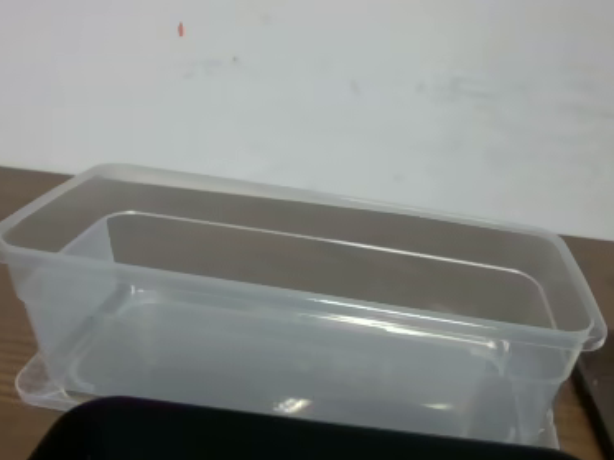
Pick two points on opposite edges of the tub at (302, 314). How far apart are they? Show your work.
Actual size ≈ 29.7 cm
Edge pixels: (12, 281), (605, 326)
Size in pixels = √((605 − 12)² + (326 − 281)²) = 595 px
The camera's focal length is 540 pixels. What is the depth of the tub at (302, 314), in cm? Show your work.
Depth = focal length × actual size ÷ size in pixels = 540 × 29.7 ÷ 595 = 27.0 cm
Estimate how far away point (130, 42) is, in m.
0.525
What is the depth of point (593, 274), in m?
0.543
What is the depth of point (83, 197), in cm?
33.7
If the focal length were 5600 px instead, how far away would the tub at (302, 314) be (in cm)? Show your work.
Depth = focal length × actual size ÷ size in pixels = 5600 × 29.7 ÷ 595 = 279.5 cm
